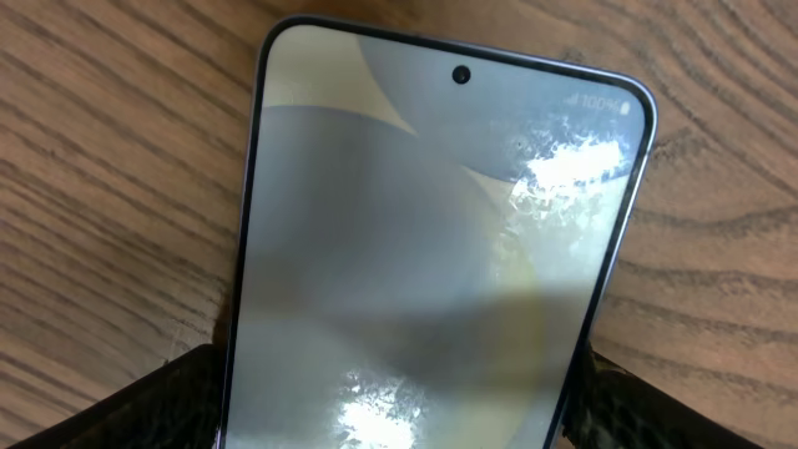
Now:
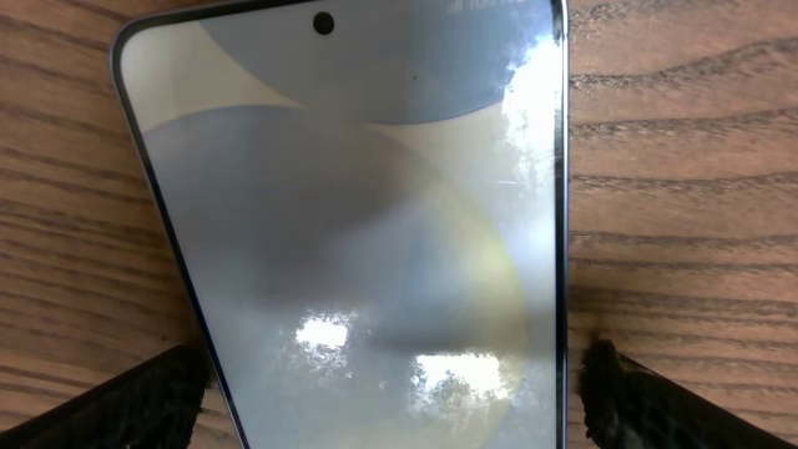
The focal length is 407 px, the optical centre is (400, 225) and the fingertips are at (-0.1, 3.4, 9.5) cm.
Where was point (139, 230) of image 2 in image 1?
[188, 262]
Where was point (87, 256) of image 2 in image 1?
[128, 271]
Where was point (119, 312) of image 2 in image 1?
[133, 328]
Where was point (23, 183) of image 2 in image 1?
[98, 191]
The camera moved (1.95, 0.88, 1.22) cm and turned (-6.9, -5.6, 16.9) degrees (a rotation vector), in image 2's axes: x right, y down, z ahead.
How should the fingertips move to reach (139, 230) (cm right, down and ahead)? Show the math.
Same point in image 1: (188, 262)
Lens distortion: small
Without the rotation = (188, 262) rotated by (6.9, 5.6, -16.9) degrees = (249, 264)
Shift in x = 249 − 139 = 110 px
Pixels from centre = 249 − 400 = -151 px
Depth = (focal length × move right − pixels from centre × move ahead) ÷ shift = (407 × 1.95 − (-151) × 1.22) ÷ 110 = (793.65 − (-184.22)) ÷ 110 = 977.87 ÷ 110 = 8.9 cm
Right of the camera = (x − centre x) × depth ÷ focal length = (139 − 400) × 8.9 ÷ 407 = -5.7 cm
Down from the camera = (y − centre y) × depth ÷ focal length = (230 − 225) × 8.9 ÷ 407 = 0.1 cm
Offset = (right, down, depth) − fingertips = (-5.7, 0.1, 8.9) − (-0.1, 3.4, 9.5) = (-5.6, -3.3, -0.6) cm
Between the fingers? no
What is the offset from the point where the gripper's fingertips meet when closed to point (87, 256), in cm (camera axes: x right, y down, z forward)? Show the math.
Same point in image 1: (128, 271)
Lens distortion: small
Without the rotation = (128, 271) rotated by (6.9, 5.6, -16.9) degrees = (202, 287)
Shift in x = 202 − 87 = 115 px
Pixels from centre = 202 − 400 = -198 px
Depth = (focal length × move right − pixels from centre × move ahead) ÷ shift = (407 × 1.95 − (-198) × 1.22) ÷ 115 = (793.65 − (-241.56)) ÷ 115 = 1035.21 ÷ 115 = 9.0 cm
Right of the camera = (x − centre x) × depth ÷ focal length = (87 − 400) × 9.0 ÷ 407 = -6.9 cm
Down from the camera = (y − centre y) × depth ÷ focal length = (256 − 225) × 9.0 ÷ 407 = 0.7 cm
Offset = (right, down, depth) − fingertips = (-6.9, 0.7, 9.0) − (-0.1, 3.4, 9.5) = (-6.8, -2.7, -0.5) cm
Between the fingers? no
